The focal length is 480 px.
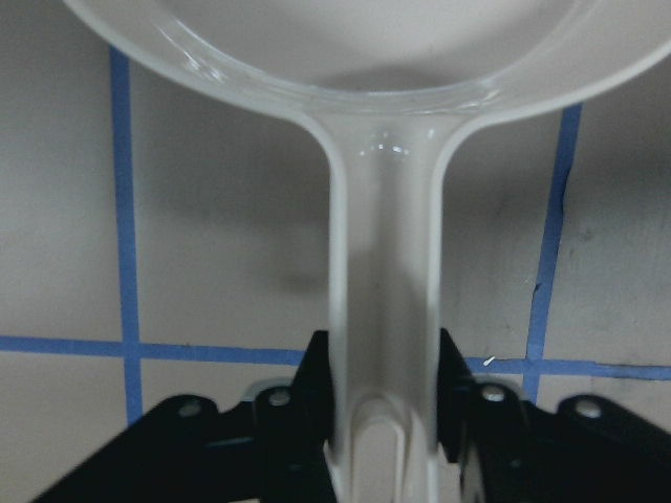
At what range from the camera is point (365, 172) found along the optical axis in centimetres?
14.7

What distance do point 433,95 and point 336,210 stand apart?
0.078 m

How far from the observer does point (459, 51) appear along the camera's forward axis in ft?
0.617

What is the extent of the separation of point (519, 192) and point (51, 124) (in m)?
0.259

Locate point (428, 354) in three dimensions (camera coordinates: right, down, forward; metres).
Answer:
(0.025, 0.030, 0.138)

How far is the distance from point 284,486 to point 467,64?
167mm

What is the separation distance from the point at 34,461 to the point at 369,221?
0.915 feet

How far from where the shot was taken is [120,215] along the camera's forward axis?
27.0cm

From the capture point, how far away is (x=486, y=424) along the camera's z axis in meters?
0.096

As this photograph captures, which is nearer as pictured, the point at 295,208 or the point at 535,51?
the point at 535,51

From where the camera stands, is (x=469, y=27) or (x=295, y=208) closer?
(x=469, y=27)

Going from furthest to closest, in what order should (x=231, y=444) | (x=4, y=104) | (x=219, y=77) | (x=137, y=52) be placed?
1. (x=4, y=104)
2. (x=219, y=77)
3. (x=137, y=52)
4. (x=231, y=444)

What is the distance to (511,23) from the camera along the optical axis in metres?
0.183

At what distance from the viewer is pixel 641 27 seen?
15.0 centimetres

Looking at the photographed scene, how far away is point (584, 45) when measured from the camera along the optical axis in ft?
0.545

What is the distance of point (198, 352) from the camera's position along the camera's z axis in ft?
0.930

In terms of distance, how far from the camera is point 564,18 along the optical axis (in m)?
0.180

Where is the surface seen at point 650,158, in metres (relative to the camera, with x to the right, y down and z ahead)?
(0.172, -0.051, 0.268)

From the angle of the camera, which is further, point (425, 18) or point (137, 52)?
point (425, 18)

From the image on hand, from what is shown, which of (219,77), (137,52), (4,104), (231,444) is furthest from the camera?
(4,104)

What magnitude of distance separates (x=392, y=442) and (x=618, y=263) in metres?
0.203

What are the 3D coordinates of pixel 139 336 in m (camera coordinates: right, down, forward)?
(-0.116, 0.050, 0.281)
